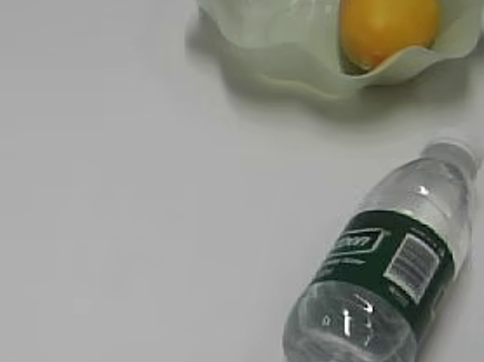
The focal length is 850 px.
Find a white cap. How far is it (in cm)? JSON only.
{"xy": [450, 148], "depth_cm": 49.1}
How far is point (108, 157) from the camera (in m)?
0.522
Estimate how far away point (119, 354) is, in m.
0.420
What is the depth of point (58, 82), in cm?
57.6
